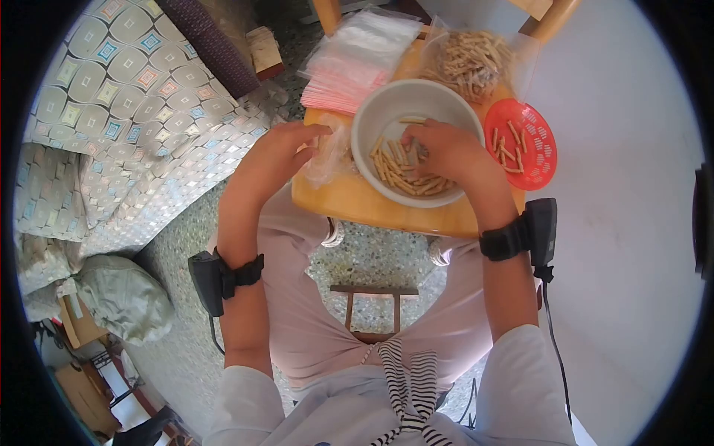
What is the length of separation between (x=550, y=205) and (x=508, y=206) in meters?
0.050

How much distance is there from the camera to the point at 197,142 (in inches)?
17.70

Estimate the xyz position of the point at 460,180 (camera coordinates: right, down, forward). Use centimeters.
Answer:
(10.7, -4.5, 23.1)

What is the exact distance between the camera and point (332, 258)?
2.702 feet

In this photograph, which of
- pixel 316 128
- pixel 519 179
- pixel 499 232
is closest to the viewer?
pixel 499 232

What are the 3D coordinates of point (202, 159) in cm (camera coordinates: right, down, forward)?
(-47.9, -18.5, 54.0)

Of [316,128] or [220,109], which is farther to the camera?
[220,109]

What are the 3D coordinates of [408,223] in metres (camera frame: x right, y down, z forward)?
(0.075, 0.004, 0.368)

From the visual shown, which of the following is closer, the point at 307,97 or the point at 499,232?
the point at 499,232

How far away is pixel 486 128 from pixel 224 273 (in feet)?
1.348

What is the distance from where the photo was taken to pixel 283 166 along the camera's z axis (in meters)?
0.245

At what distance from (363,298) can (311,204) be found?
543 mm

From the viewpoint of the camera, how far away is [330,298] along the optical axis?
83.0cm

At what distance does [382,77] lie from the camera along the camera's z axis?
1.094ft

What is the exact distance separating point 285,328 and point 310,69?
45.7cm

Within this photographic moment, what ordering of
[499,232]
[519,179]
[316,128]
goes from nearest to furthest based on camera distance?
1. [499,232]
2. [316,128]
3. [519,179]

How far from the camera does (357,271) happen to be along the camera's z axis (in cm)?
82.3

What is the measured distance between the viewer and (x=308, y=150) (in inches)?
11.91

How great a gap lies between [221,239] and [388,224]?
0.252 meters

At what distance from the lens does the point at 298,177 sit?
14.74 inches

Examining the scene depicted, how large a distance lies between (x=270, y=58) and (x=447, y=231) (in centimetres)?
47.1

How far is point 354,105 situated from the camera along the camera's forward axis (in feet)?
1.111
